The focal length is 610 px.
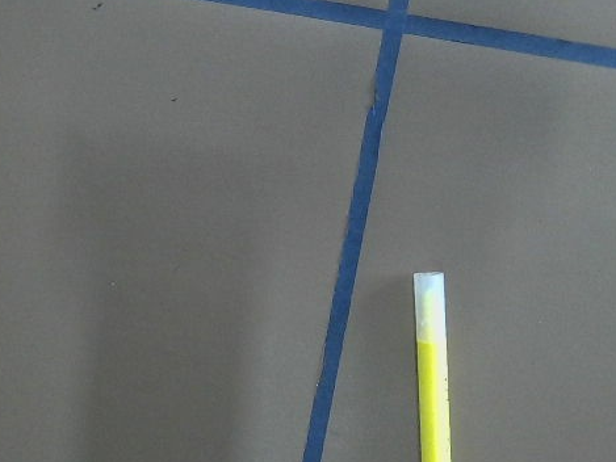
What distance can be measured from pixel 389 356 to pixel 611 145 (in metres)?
0.163

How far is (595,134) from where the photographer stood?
0.324m

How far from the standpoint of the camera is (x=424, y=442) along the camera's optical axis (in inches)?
13.01

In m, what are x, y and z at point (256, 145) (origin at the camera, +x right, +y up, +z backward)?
(-0.028, 0.047, -0.329)

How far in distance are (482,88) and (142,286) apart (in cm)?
21.3

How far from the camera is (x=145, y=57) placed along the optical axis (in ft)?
1.079

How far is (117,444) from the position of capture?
0.339 m

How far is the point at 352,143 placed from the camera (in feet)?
1.075

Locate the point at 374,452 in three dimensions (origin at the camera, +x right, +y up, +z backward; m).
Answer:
(0.037, -0.122, -0.335)

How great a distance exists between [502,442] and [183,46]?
0.277 meters

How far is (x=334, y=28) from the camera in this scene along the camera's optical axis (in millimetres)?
325

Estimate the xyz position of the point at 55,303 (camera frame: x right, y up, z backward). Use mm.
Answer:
(-141, -41, -337)

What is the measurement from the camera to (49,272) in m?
0.336

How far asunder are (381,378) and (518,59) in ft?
0.609

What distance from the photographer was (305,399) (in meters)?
0.335

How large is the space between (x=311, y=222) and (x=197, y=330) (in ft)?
0.286

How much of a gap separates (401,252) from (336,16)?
0.429ft

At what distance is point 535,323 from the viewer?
0.329 m
